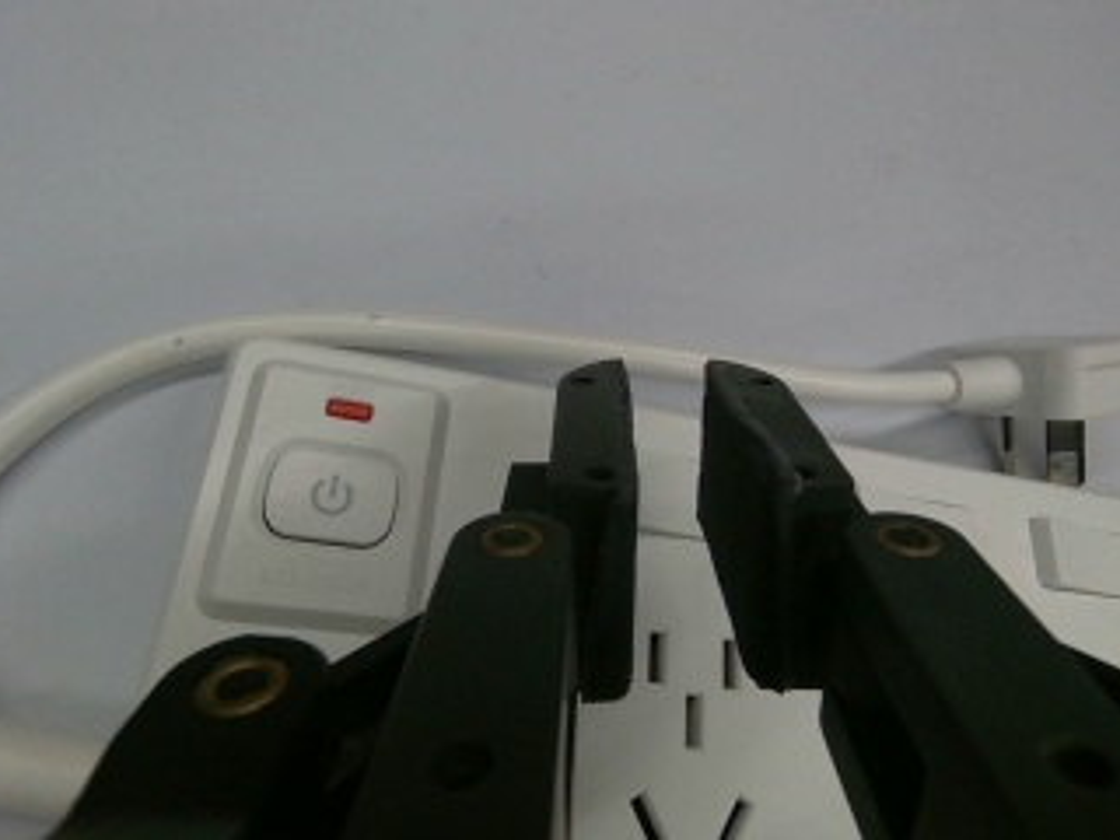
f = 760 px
1. If the power button at <330, 488> started tipping sideways toward the plug, which side of the power button at <330, 488>, left or right as the camera sees it, would need a brace?
right
2. If things can only be pushed rightward in the camera's view, which of the power button at <330, 488> or the plug should be pushed to widen the gap between them?
the plug
3. Which way should the gripper drift, left or right, to bump into the white power strip?
left
4. Suppose two copies of the white power strip slid sideways at the same speed in opposite directions. Which way, right or left, is the one that exits the photo first going?
left
